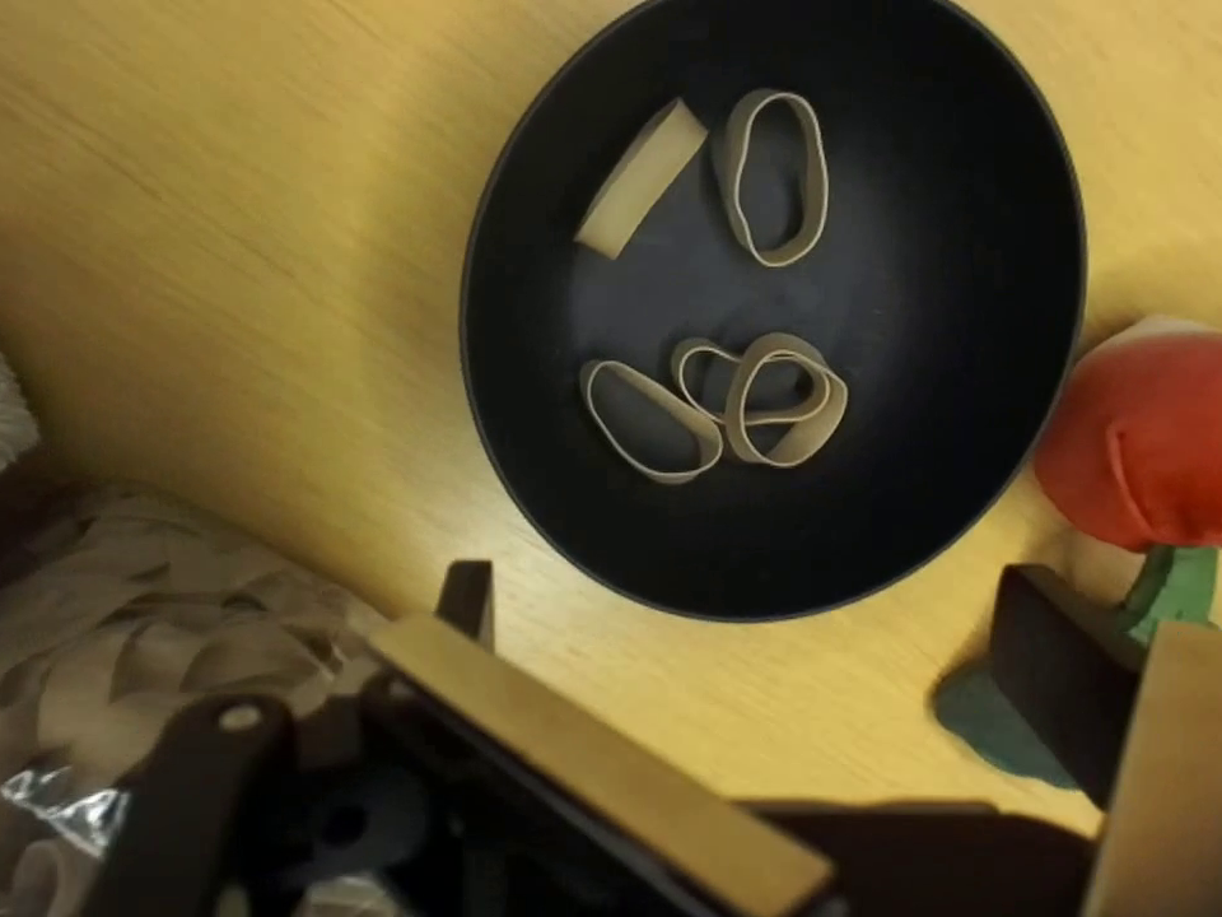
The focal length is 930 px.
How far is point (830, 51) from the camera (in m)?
0.262
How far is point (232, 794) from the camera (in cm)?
9.1
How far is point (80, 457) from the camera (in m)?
0.294
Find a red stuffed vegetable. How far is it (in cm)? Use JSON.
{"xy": [1190, 438], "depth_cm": 28.6}
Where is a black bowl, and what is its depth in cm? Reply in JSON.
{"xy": [937, 317], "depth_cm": 30.6}
